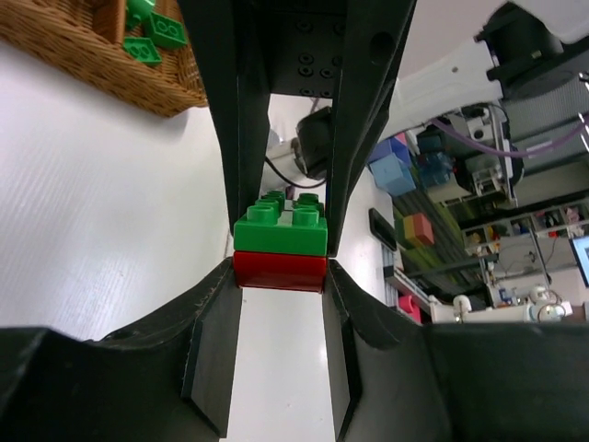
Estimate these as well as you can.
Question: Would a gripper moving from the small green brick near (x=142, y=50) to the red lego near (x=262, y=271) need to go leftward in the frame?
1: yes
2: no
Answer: 2: no

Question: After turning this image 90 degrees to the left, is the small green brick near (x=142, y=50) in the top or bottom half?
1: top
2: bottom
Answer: 2: bottom

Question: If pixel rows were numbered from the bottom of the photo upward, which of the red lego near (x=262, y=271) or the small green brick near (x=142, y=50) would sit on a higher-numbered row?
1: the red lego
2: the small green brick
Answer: 2: the small green brick

